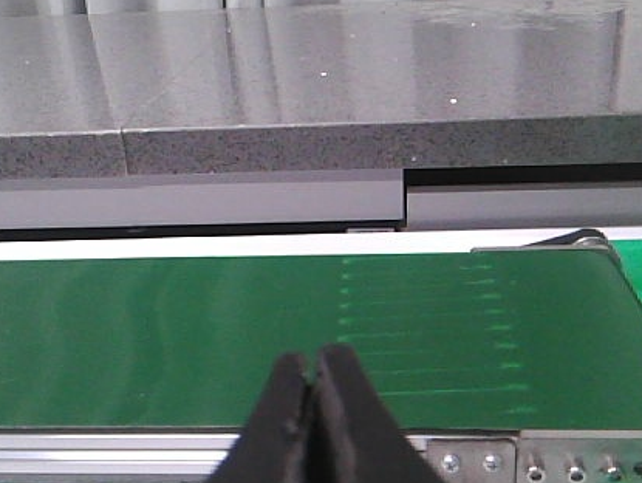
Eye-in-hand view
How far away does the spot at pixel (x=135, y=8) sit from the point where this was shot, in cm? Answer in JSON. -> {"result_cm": 121.5}
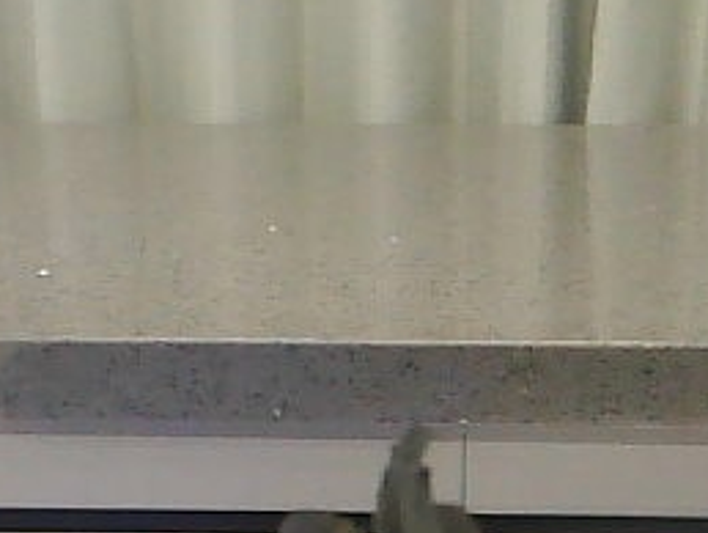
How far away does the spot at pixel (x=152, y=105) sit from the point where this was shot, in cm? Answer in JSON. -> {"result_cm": 120.4}
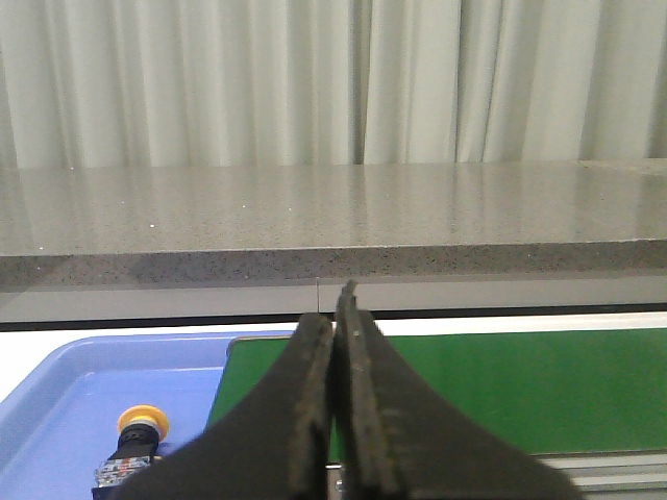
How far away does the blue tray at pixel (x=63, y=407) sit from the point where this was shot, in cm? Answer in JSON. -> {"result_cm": 46.5}
